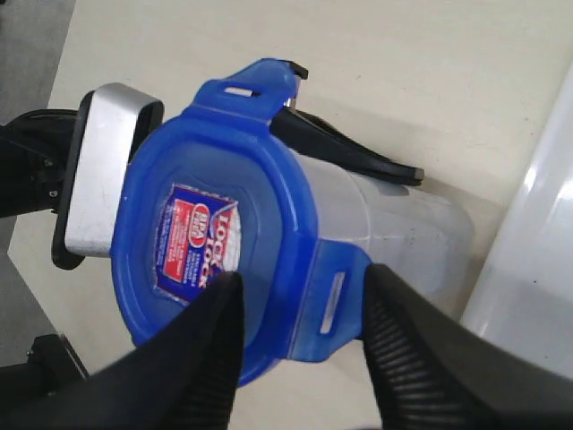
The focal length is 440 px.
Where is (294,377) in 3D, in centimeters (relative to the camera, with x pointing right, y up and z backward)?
(0.6, -13.3, -32.5)

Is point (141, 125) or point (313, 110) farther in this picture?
point (313, 110)

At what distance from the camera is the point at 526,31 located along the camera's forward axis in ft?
0.83

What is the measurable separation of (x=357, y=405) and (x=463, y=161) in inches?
6.75

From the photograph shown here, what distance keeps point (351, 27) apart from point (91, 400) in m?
0.32

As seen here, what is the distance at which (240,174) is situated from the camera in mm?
128

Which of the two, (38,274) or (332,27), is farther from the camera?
(38,274)

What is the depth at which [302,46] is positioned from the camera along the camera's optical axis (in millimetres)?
352

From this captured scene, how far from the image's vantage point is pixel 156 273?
146 millimetres

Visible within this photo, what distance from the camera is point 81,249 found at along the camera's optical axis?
0.20 meters

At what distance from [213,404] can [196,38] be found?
0.41 meters

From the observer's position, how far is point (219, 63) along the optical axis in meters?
0.41

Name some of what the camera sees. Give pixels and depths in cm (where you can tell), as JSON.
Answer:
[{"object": "lid", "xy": [223, 162], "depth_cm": 13.2}, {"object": "container wall", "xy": [403, 225]}]

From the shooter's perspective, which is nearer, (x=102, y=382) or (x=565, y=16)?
(x=102, y=382)

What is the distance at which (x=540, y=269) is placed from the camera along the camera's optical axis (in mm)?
236

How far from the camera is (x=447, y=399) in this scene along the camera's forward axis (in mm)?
61

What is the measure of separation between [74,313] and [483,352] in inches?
21.22

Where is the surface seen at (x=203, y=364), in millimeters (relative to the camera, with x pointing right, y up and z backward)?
(-14, -28, -75)
